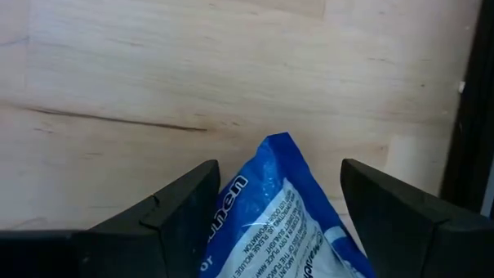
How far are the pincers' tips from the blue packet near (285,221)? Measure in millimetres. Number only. 24
